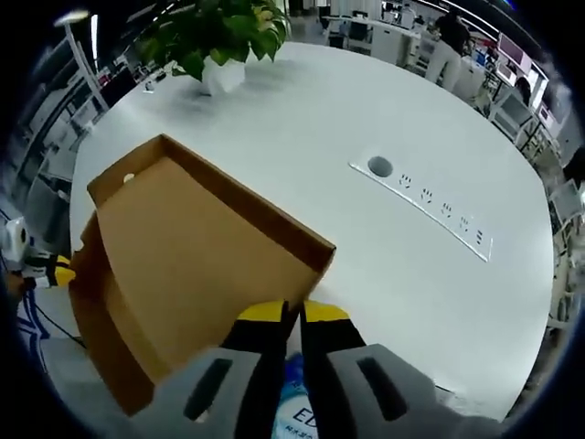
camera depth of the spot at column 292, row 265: 159 mm
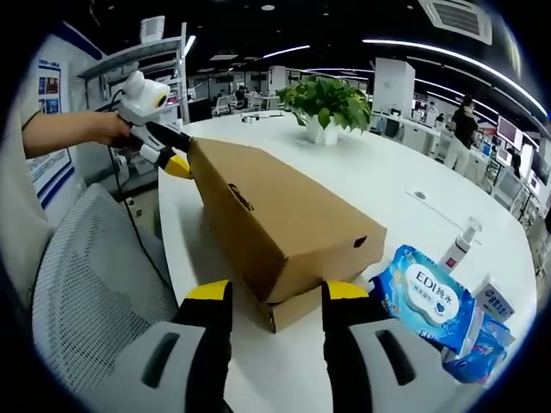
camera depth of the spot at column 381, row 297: 165 mm
